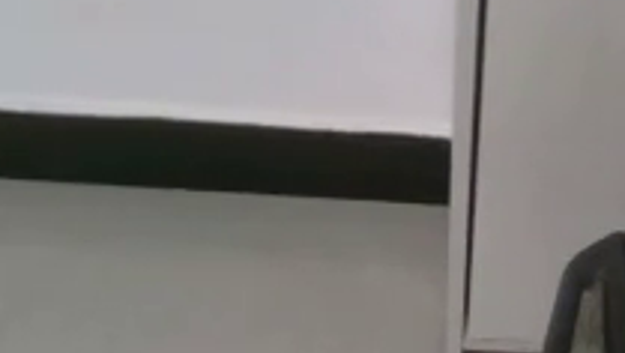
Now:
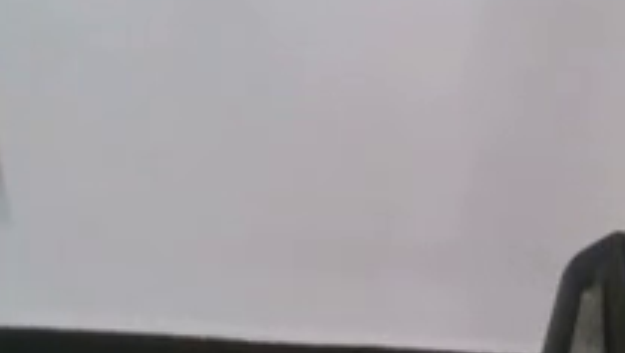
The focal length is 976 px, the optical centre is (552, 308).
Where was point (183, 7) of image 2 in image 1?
out of view
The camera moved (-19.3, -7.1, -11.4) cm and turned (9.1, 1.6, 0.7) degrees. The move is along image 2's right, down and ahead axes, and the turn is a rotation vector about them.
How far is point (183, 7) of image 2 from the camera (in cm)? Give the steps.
Match in image 1: out of view, so can't triangulate
Depth by eye ≈ 72.3 cm
